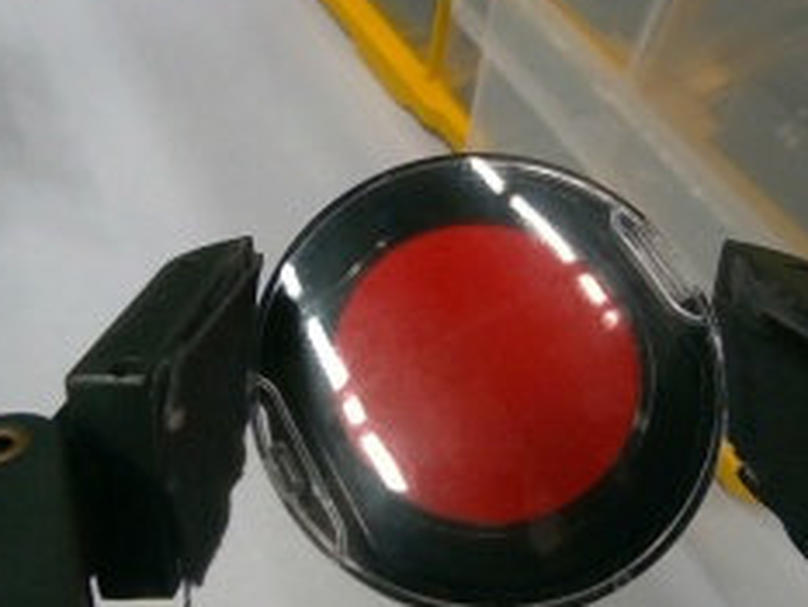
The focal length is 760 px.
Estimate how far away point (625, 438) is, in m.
0.08
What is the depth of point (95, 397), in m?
0.06
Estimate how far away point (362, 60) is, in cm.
44.9
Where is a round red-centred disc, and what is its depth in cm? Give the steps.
Position in the image: (487, 383)
Edge pixels: (345, 374), (643, 374)
Size in pixels = 643 − 345 = 298 px
True size ≈ 3.2 cm
Depth = focal length × true size / size in pixels = 760 × 3.2 / 298 = 8.2 cm
